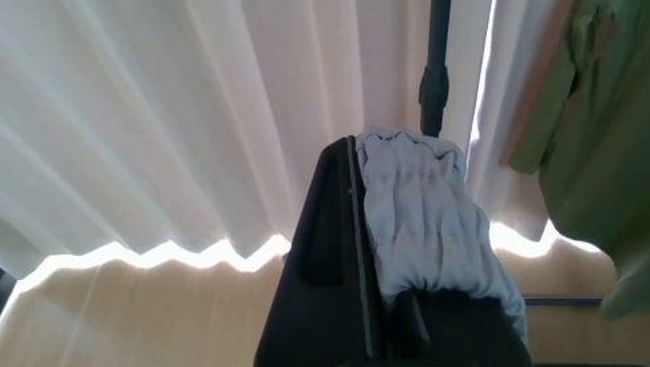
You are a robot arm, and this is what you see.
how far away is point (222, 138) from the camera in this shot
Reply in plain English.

It's roughly 0.92 m from the lens.

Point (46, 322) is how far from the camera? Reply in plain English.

About 1.27 m.

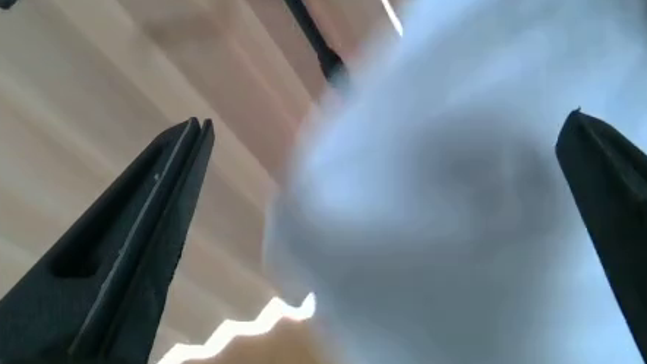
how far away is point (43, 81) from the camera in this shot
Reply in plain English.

It's roughly 0.83 m from the lens.

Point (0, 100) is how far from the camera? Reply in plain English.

About 0.84 m.

